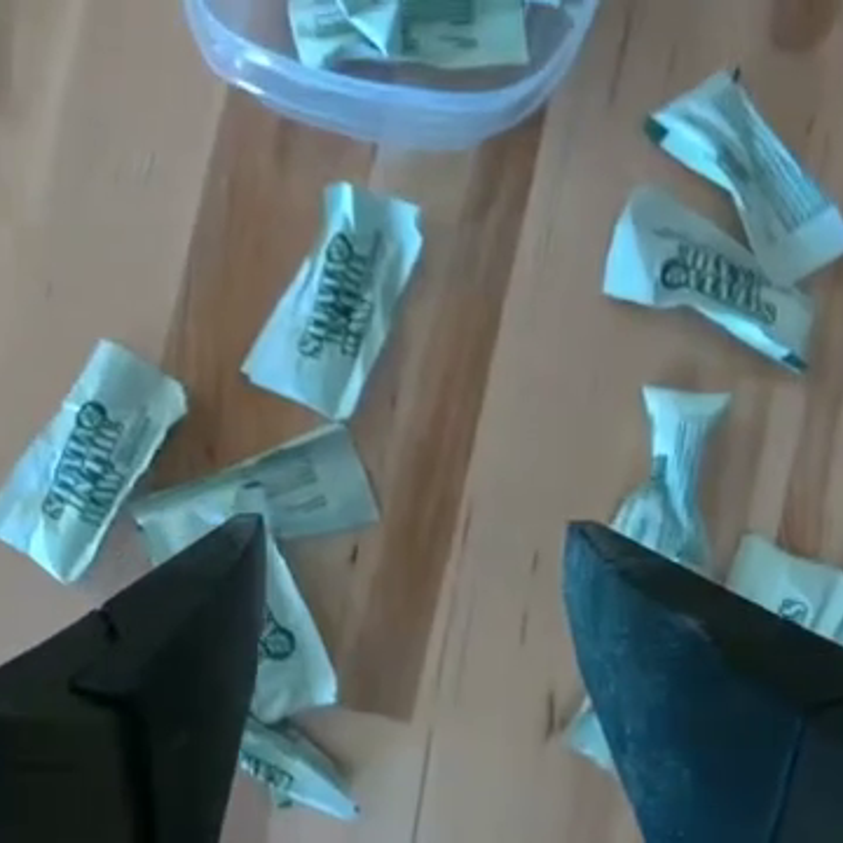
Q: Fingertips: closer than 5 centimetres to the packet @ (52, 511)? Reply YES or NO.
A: NO
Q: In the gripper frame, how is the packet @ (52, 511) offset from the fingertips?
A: 9.1 centimetres left, 3.4 centimetres down and 8.4 centimetres forward
